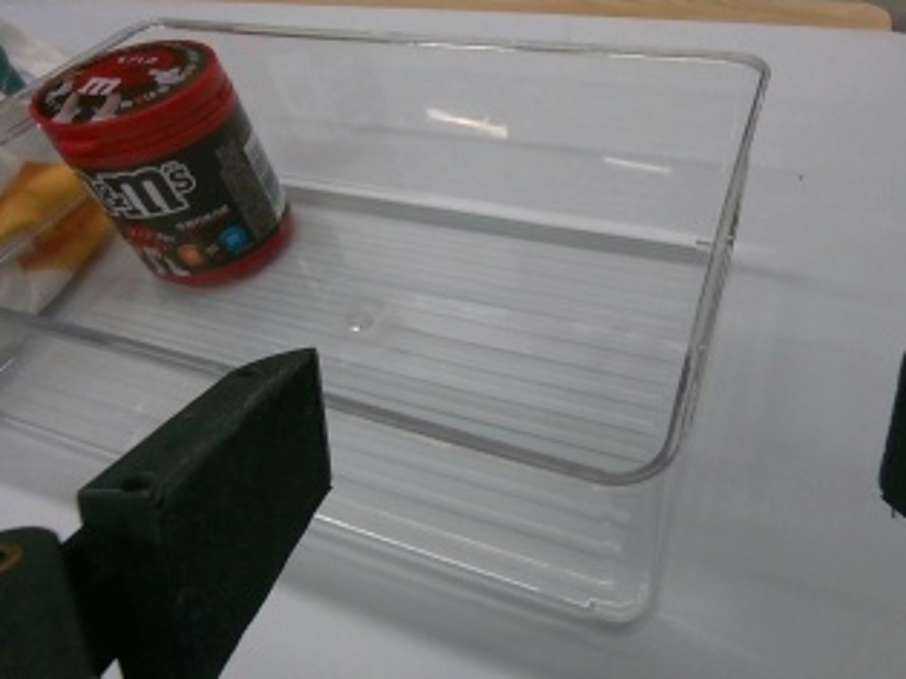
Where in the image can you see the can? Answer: (162, 162)
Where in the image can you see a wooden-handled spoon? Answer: I can't answer that: there isn't a wooden-handled spoon in the photo.
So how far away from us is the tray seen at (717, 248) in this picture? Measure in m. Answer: Around 0.246 m.
